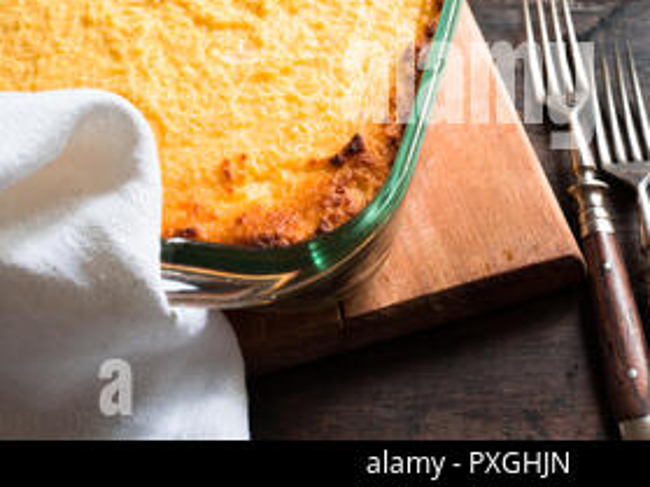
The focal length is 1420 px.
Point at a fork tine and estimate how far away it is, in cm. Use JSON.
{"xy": [597, 113], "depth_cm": 63.5}
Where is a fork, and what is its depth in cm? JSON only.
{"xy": [592, 217], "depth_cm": 59.5}
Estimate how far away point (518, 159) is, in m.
0.612
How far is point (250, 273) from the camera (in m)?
0.506
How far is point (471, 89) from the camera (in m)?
0.641
